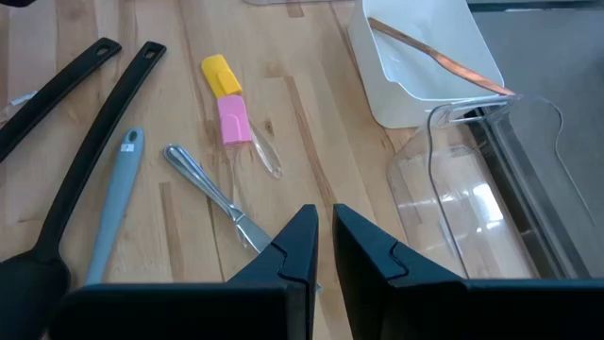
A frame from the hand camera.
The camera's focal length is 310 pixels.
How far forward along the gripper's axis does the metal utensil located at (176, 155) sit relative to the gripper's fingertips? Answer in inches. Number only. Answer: 8.3
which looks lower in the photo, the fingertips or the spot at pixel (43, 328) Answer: the spot at pixel (43, 328)
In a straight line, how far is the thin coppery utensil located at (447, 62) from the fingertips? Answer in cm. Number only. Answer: 35.3
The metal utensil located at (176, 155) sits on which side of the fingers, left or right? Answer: left
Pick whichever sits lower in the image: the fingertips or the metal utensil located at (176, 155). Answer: the fingertips
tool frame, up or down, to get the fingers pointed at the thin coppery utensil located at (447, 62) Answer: up
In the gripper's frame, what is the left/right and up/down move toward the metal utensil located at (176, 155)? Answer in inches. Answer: 5.5 left, then 1.8 down
